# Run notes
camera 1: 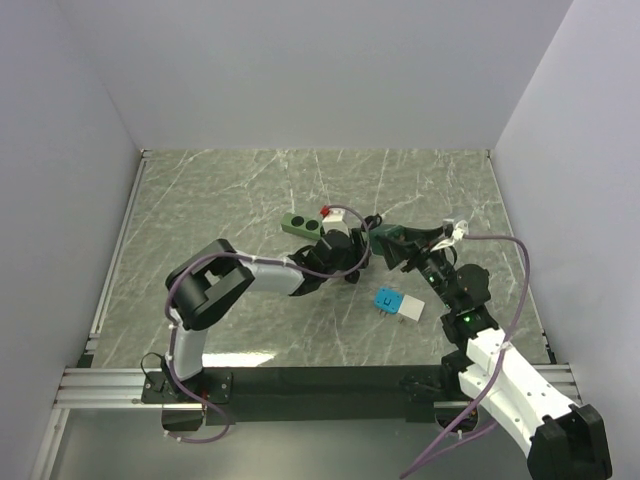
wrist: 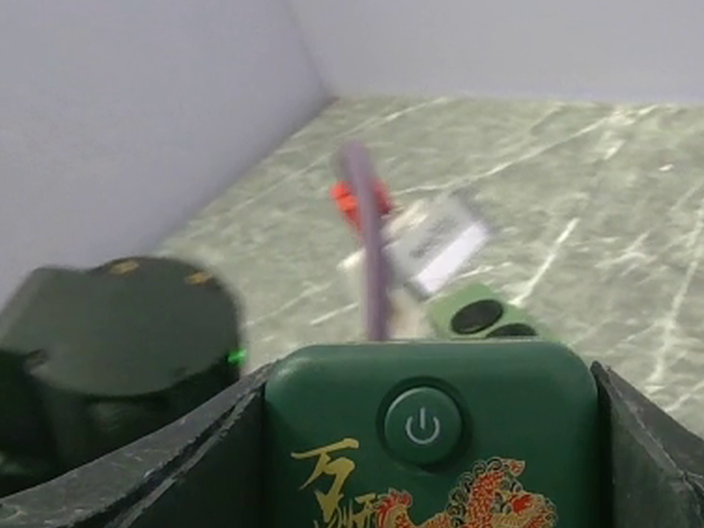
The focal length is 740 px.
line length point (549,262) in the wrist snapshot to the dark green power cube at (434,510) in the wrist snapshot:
0.443m
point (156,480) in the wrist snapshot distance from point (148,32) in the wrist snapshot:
0.847m
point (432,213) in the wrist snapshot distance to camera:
0.262m
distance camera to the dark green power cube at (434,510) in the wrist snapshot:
0.115m
